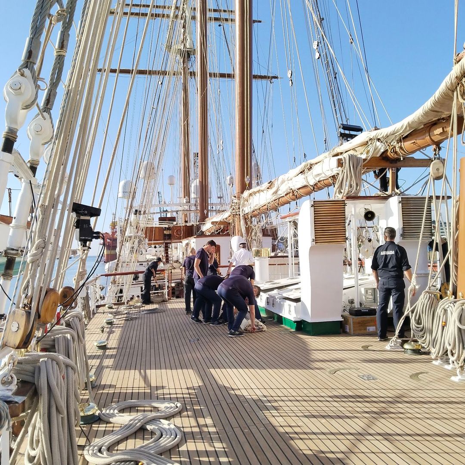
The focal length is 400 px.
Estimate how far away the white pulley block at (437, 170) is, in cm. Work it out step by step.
Edges: (437, 158), (437, 180)
Real span ≈ 25.1 cm
Span in pixels = 180 - 158 = 22 px
Depth = focal length * real span / span in pixels = 400 * 25.1 / 22 = 456.4 cm
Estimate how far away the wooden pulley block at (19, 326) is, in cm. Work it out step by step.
Edges: (24, 309), (15, 349)
Real span ≈ 21.0 cm
Span in pixels = sqrt((24 - 15)^2 + (349 - 309)^2) = 41 px
Depth = focal length * real span / span in pixels = 400 * 21.0 / 41 = 204.9 cm
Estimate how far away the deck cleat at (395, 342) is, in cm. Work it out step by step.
Edges: (385, 347), (403, 347)
Real span ≈ 21.6 cm
Span in pixels = 403 - 385 = 18 px
Depth = focal length * real span / span in pixels = 400 * 21.6 / 18 = 480.0 cm
